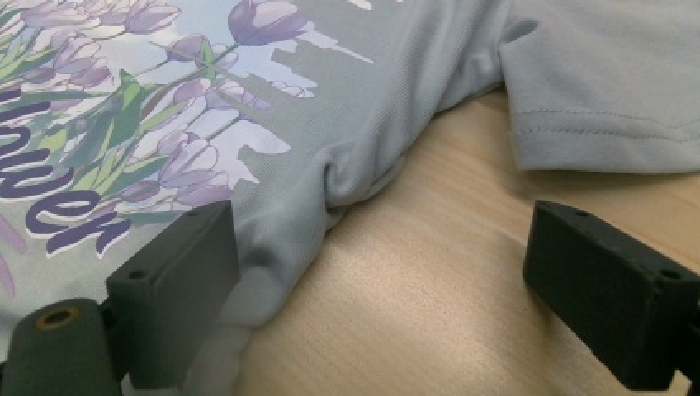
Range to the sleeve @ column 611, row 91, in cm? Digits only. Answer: 12.5
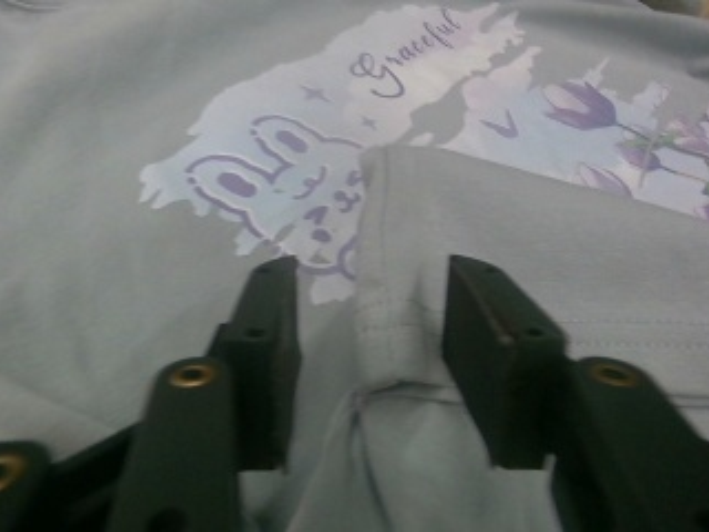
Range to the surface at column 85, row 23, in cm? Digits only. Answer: 18.7
